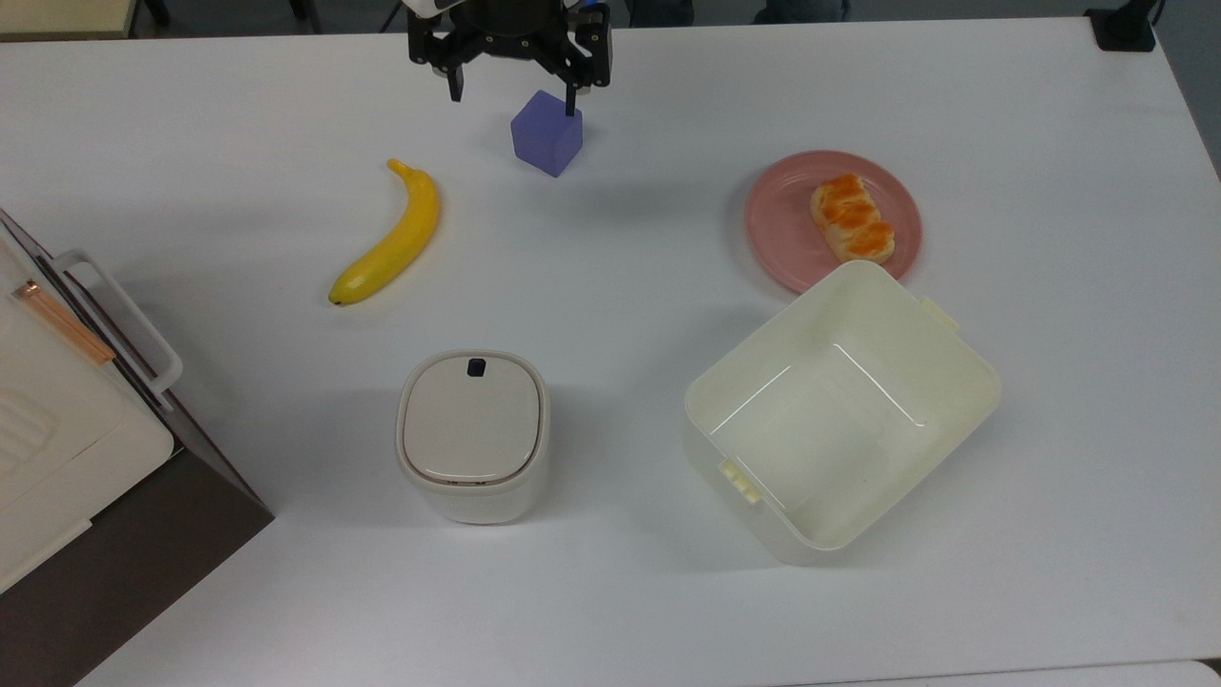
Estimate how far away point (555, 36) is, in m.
0.607
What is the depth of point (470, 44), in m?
0.615
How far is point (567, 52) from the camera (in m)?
0.638
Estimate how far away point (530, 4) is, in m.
0.553
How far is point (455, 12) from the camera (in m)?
0.597
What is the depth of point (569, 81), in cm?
64.9
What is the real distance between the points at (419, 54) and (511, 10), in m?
0.116
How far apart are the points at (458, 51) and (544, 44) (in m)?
0.064
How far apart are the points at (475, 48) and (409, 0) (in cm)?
12.3
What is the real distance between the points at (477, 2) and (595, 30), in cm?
8.9
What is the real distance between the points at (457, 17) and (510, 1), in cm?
7.0
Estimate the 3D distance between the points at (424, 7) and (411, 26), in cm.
12.2
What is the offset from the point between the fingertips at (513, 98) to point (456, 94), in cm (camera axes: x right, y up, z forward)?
-4.4, -0.1, -1.4
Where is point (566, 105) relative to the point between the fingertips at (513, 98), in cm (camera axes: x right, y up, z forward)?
4.4, -1.0, -1.7
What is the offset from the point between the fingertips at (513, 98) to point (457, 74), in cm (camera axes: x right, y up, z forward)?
-4.2, 1.2, -2.4
